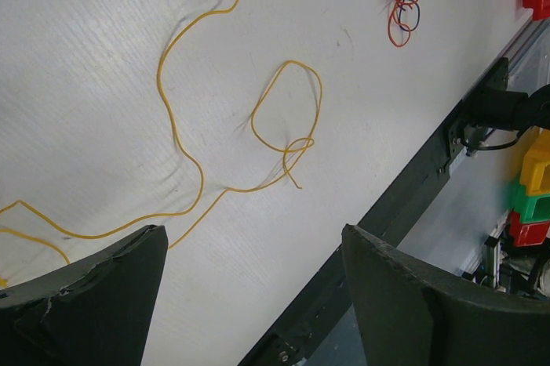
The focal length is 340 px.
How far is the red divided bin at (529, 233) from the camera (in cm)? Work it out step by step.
Real size ≈ 10.9 cm
Edge pixels: (510, 227), (545, 237)
Size in the image = √((545 − 510)² + (237 − 227)²) = 36 px
Distance from the camera = focal length × real size ÷ size in the image = 340 × 10.9 ÷ 36 = 102.9 cm
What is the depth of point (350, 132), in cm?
40.1
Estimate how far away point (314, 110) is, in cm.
35.5
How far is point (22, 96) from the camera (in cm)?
20.3
